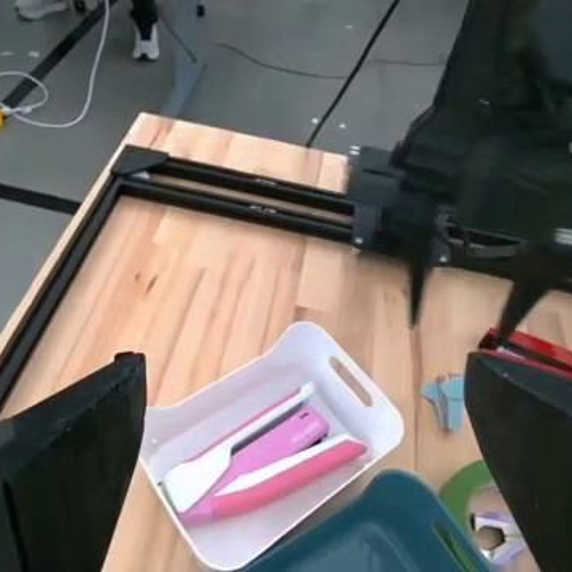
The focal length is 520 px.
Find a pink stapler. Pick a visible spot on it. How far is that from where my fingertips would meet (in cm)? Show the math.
Where the fingertips would meet: pixel (312, 381), depth ≈ 11.0 cm
Pink stapler: pixel (283, 459), depth ≈ 44.1 cm
Forward = object depth − fingertip depth = 44.1 − 11.0 = 33.1 cm
Right of the fingertips ≈ 0.6 cm
Down from the fingertips ≈ 12.6 cm
Straight-line distance = √(forward² + right² + down²) = √(33.1² + 0.6² + 12.6²) = 35.4 cm
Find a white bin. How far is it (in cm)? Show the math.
Position in the image: (231, 541)
Edges: (216, 382), (316, 508)
Apparent size = √((316 − 216)² + (508 − 382)²) = 161 px
Physical size ≈ 13.7 cm
Depth = focal length × physical size / apparent size = 520 × 13.7 / 161 = 44.2 cm
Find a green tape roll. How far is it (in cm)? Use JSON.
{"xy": [474, 477], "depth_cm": 46.7}
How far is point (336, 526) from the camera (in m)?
0.417
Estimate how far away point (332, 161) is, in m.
0.775
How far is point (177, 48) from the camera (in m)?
2.426
